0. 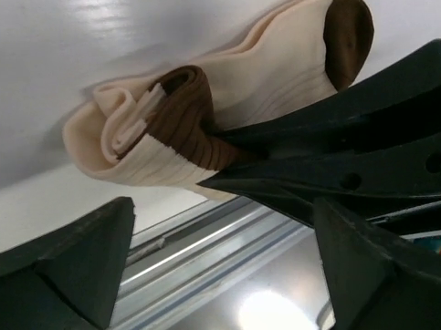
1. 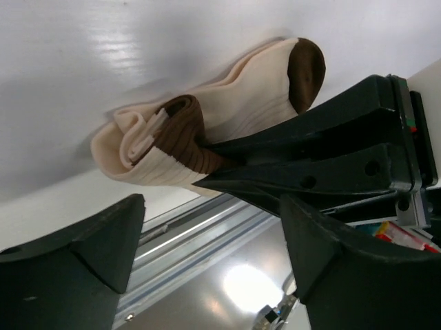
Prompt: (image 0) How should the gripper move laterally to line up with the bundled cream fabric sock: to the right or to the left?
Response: left

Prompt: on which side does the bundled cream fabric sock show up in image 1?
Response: left

